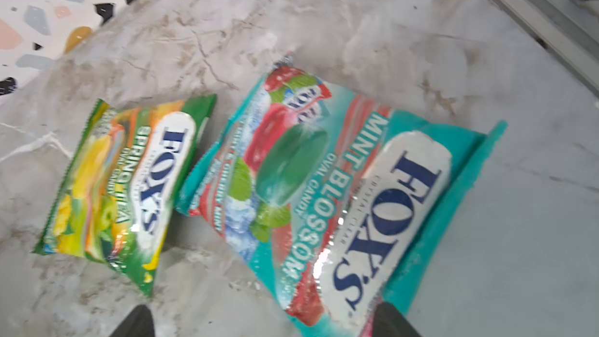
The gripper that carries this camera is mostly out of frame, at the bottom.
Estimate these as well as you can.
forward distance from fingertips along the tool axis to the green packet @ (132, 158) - 148 mm
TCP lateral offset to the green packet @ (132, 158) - left by 100 mm
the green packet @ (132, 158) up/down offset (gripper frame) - down by 35 mm
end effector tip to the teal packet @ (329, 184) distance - 85 mm
